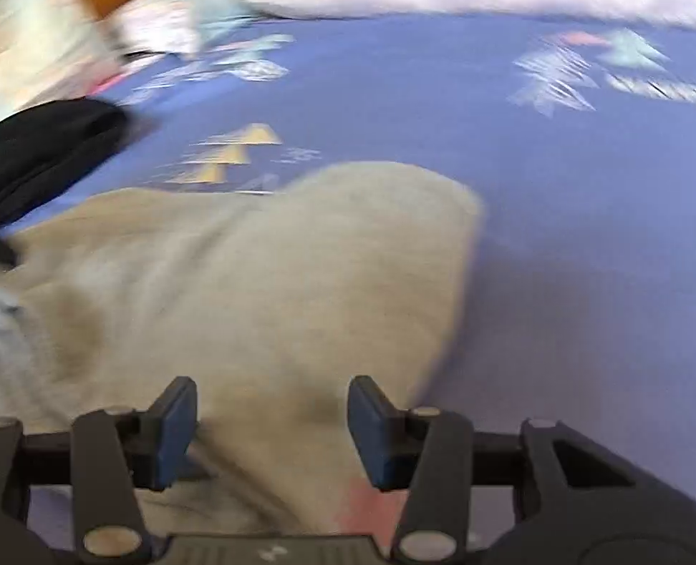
Input: From the viewpoint of this shot, is the surface at (554, 164) under 30 centimeters away?
Output: no
Input: From the viewpoint of this shot, is the surface at (225, 8) under 60 centimeters away?
Output: no
Input: From the viewpoint of this shot, is the surface at (157, 75) under 40 centimeters away?
Output: no
Input: From the viewpoint of this shot, is the surface at (689, 96) under 67 centimeters away?
Output: yes
